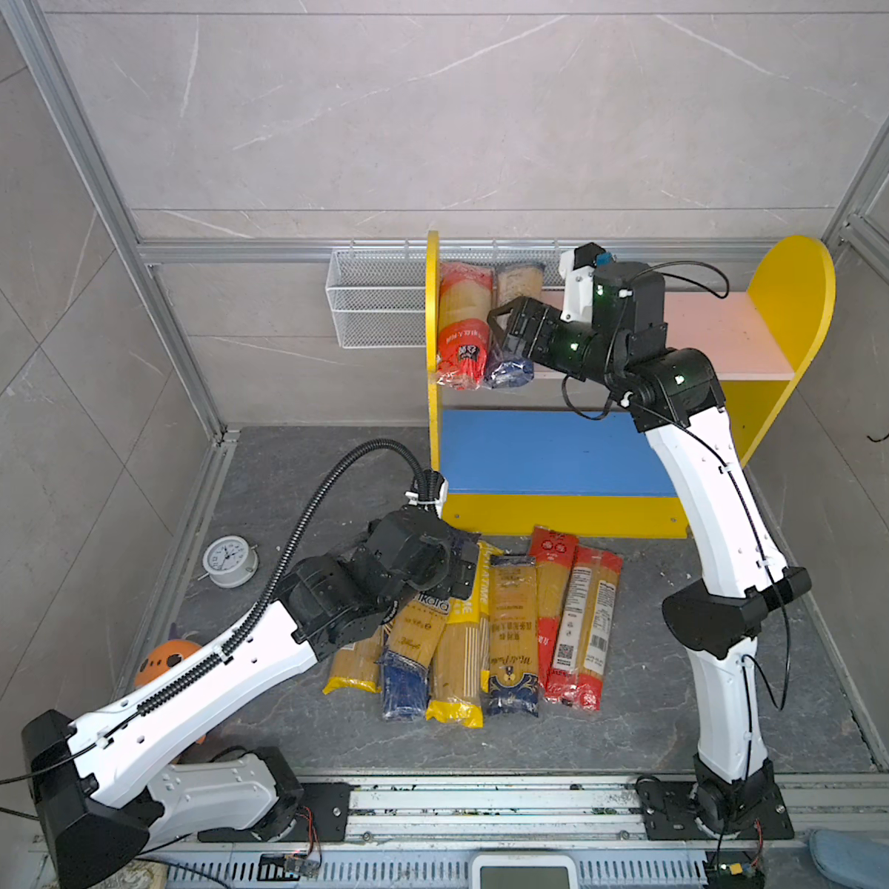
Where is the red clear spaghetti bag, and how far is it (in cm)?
(466, 291), 80.2 cm
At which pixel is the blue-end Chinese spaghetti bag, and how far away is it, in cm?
(515, 596), 91.9 cm
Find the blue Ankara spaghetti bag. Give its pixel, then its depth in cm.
(419, 622), 84.7 cm
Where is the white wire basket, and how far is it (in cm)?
(361, 284), 99.9 cm
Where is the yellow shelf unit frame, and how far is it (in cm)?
(809, 284), 67.4 cm
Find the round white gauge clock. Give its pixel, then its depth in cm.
(227, 559), 96.9 cm
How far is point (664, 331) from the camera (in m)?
0.54
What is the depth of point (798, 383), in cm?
74.7
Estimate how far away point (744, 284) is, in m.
0.84
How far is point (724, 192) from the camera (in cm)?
87.9
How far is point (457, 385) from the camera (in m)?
0.69
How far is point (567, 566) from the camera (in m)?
0.97
